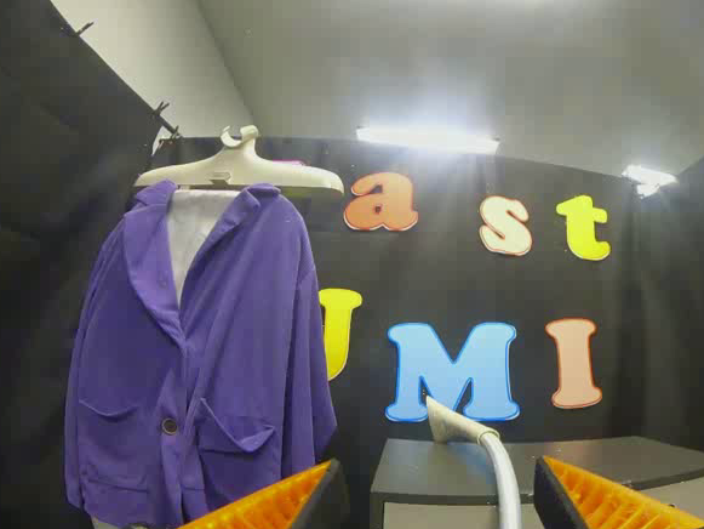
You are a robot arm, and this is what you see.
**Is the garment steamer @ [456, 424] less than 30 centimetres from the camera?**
no

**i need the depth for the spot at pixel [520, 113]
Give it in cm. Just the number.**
241.4

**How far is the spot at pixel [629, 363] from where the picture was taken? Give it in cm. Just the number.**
89.2

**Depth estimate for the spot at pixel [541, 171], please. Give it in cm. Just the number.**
123.1

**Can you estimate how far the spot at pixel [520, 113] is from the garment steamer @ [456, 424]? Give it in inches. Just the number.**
100.5

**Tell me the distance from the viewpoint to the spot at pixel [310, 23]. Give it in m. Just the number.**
2.002

